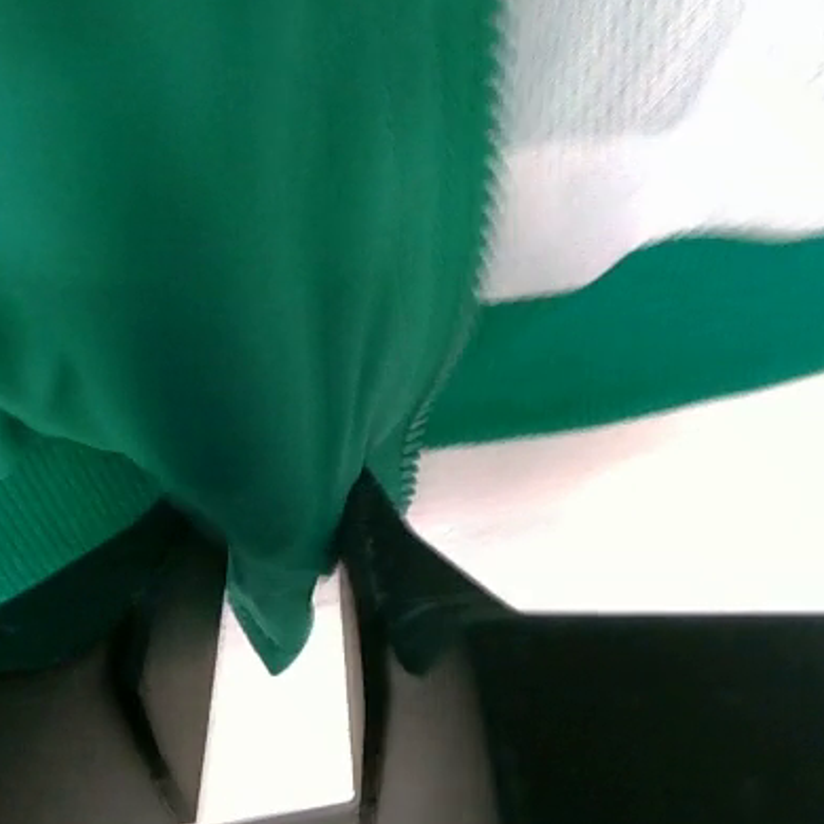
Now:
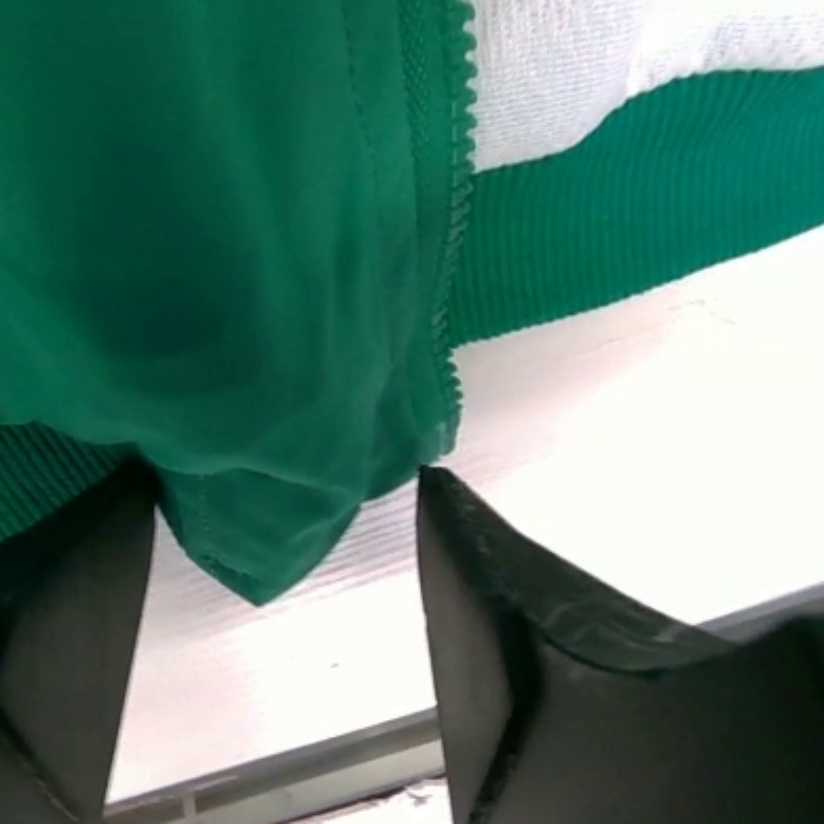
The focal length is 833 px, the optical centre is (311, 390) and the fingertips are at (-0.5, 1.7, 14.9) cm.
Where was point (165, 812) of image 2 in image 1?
out of view
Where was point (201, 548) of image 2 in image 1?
[240, 598]
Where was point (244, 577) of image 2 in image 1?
[267, 640]
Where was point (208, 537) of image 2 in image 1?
[246, 588]
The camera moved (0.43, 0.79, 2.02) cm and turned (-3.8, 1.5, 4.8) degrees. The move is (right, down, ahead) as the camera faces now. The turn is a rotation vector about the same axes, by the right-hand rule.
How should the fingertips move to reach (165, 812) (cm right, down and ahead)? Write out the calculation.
In image 1: out of view, so can't triangulate
Depth by eye: about 25.0 cm
Right of the camera = (x - centre x) * depth / focal length = (165 - 311) * 25.0 / 833 = -4.4 cm
Down from the camera = (y - centre y) * depth / focal length = (812 - 390) * 25.0 / 833 = 12.7 cm
From the fingertips = (right, down, depth) - fingertips = (-4.4, 12.7, 25.0) - (-0.5, 1.7, 14.9) = (-3.9, 11.0, 10.1) cm
Between the fingers? no
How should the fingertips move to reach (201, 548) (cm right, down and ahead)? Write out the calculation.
In image 1: (240, 598)
Lens distortion: small
With the camera's turn undone = (240, 598) rotated by (3.8, -1.5, -4.8) degrees = (234, 547)
Parallax in x = 234 - 201 = 33 px
Pixels from centre = 234 - 311 = -77 px
Depth = (focal length * move right - pixels from centre * move ahead) / parallax = (833 * 0.43 - (-77) * 2.02) / 33 = (358.19 - (-155.54)) / 33 = 513.73 / 33 = 15.6 cm
Right of the camera = (x - centre x) * depth / focal length = (201 - 311) * 15.6 / 833 = -2.1 cm
Down from the camera = (y - centre y) * depth / focal length = (548 - 390) * 15.6 / 833 = 3.0 cm
From the fingertips = (right, down, depth) - fingertips = (-2.1, 3.0, 15.6) - (-0.5, 1.7, 14.9) = (-1.6, 1.3, 0.7) cm
Between the fingers? maybe
